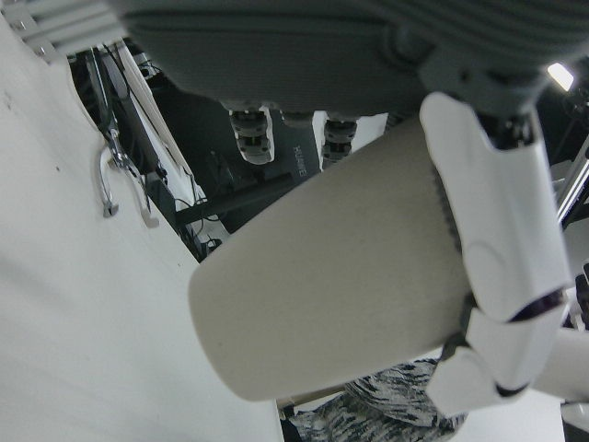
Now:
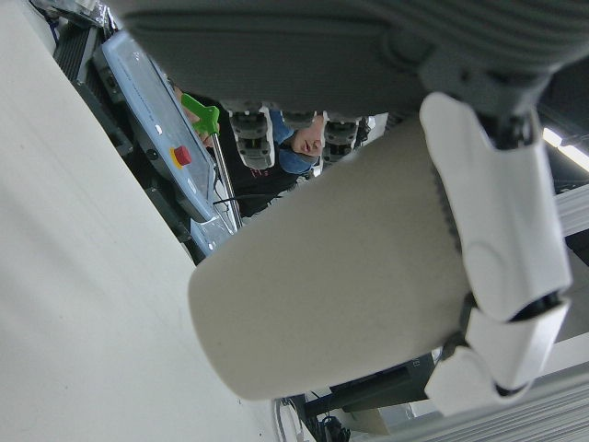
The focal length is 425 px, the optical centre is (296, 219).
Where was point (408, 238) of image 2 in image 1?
moved
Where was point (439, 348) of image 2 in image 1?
on the gripper
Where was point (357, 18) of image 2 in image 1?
on the gripper
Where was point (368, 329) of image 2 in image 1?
moved
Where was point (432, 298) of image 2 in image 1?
moved
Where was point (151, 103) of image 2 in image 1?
out of view
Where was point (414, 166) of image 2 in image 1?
moved
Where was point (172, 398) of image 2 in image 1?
out of view
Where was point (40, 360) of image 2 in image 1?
out of view
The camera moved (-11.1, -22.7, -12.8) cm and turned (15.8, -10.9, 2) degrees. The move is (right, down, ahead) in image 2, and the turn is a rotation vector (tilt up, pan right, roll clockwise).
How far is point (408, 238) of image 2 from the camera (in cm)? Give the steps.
In image 1: it moved, so can't triangulate
Depth ≈ 10.5 cm
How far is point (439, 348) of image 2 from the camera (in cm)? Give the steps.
In image 1: it moves with the camera, so can't triangulate
Depth ≈ 11.5 cm
